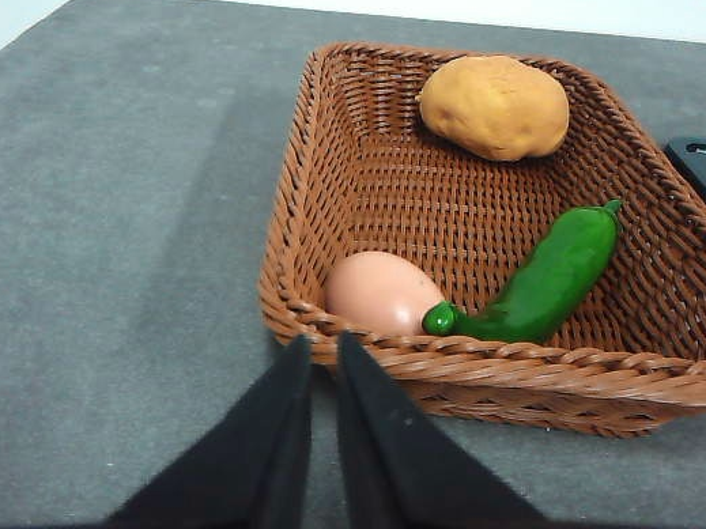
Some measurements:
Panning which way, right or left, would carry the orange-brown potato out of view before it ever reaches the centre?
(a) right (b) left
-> b
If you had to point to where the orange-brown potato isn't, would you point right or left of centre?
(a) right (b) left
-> b
